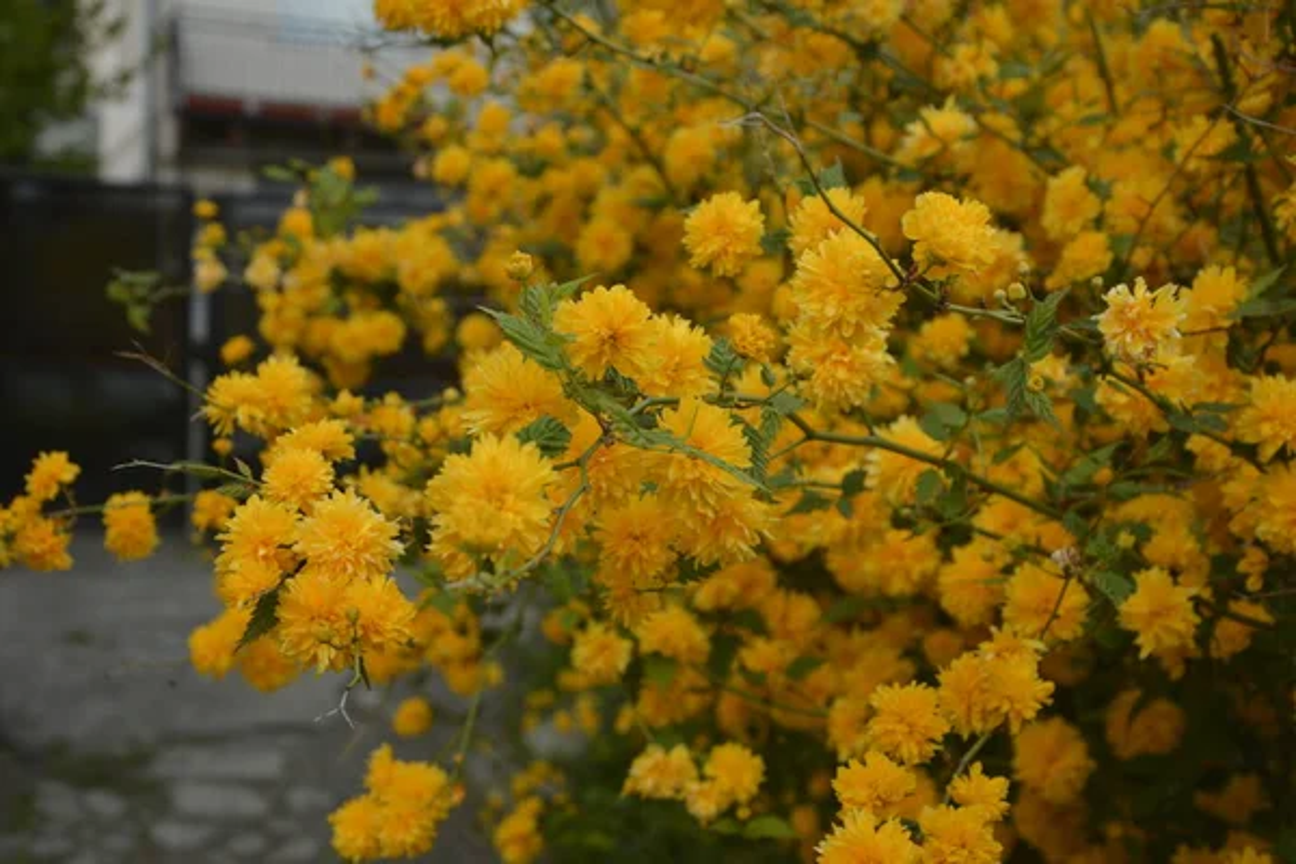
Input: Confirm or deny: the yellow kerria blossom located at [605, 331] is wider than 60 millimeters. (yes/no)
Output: no
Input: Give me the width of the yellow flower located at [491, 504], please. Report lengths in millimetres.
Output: 42 millimeters
